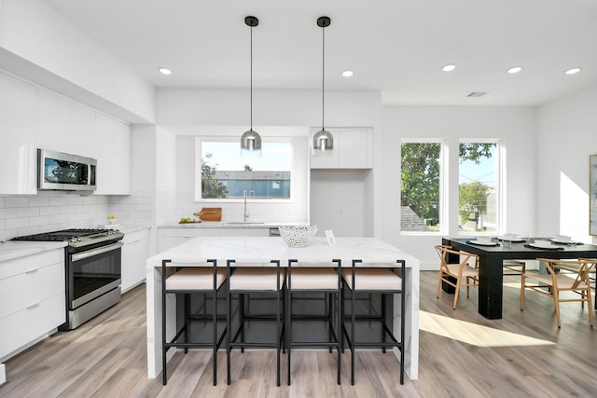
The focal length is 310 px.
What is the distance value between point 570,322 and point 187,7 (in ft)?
15.6

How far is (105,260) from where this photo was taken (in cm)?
339

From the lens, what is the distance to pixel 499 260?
324 centimetres

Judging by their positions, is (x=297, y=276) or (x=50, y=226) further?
(x=50, y=226)

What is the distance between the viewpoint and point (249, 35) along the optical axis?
3004 millimetres

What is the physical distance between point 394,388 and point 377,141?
3.23 meters

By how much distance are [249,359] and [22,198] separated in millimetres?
2759

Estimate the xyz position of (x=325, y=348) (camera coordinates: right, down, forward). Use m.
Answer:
(0.23, 1.27, 2.61)

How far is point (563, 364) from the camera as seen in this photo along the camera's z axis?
94.6 inches

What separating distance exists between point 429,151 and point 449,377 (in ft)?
13.3

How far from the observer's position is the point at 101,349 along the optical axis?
2.63 meters

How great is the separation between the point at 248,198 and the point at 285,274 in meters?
3.08

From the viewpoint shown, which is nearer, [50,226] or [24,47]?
[24,47]

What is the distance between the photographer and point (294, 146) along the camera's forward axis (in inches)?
205

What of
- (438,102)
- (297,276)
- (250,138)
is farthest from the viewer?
(438,102)

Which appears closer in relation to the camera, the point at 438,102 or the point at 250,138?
the point at 250,138

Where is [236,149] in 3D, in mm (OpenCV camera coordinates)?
(-1063, -847, 5266)

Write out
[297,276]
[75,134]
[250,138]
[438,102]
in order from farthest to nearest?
[438,102] > [75,134] > [250,138] > [297,276]

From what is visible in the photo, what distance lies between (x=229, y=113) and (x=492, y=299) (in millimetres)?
3994

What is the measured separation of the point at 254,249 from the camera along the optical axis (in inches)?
95.5

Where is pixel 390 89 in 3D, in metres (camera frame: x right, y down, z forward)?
(1.33, -1.59, 4.44)

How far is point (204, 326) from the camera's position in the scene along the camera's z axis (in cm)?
261

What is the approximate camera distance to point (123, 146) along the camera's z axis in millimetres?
4227
